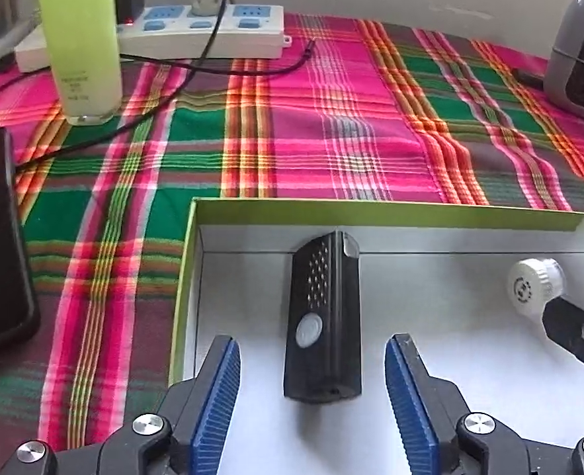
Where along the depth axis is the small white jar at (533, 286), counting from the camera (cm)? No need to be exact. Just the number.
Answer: 16
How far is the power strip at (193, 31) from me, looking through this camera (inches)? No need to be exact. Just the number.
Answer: 12
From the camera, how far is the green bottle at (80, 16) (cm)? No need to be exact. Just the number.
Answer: 19
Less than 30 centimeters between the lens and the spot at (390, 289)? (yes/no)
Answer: yes
